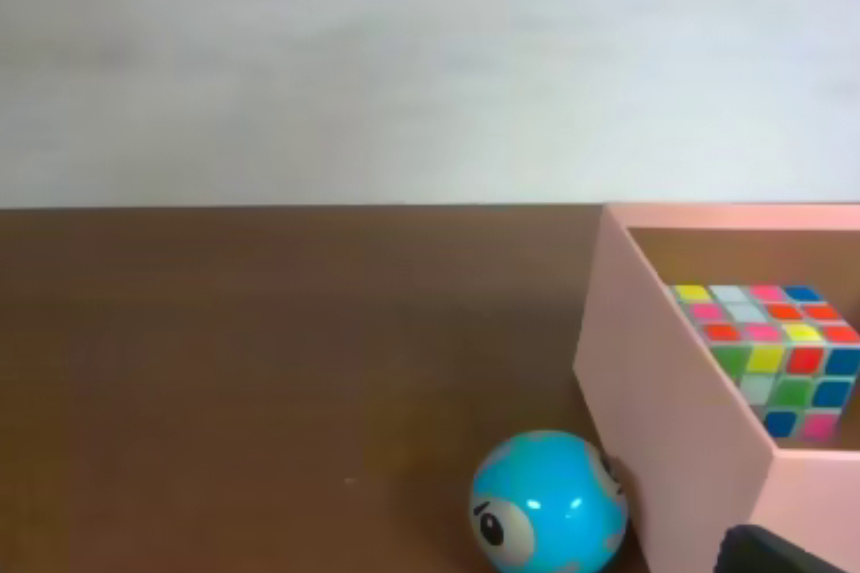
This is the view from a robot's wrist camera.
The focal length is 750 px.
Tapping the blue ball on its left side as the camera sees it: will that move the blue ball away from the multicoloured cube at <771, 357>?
no
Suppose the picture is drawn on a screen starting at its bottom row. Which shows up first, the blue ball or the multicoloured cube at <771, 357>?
the blue ball
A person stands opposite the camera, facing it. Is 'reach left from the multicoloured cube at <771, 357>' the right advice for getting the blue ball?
no
